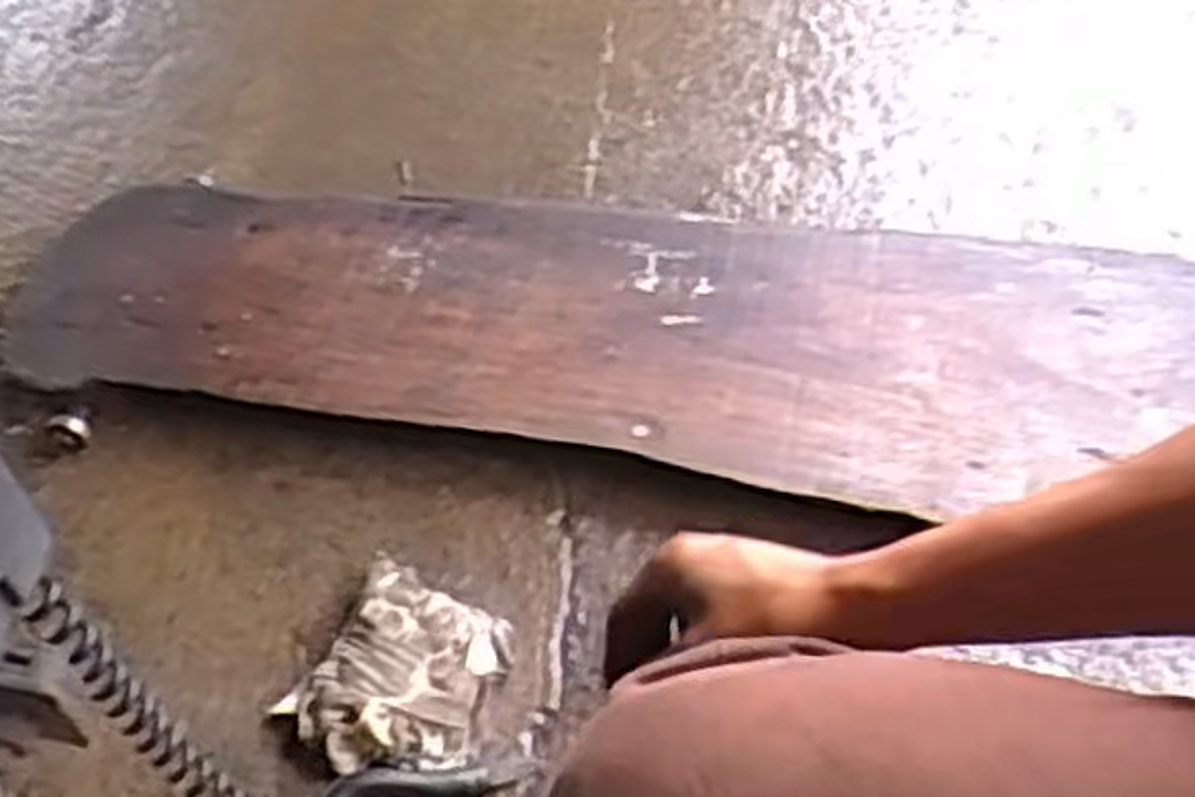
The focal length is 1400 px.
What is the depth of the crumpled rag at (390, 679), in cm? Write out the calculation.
Endpoints: (453, 597), (327, 775)
Real size: about 13.7 cm
Size in the image = sqrt((453 - 327)^2 + (775 - 597)^2) = 218 px
Depth = focal length * real size / size in the image = 1400 * 13.7 / 218 = 88.0 cm
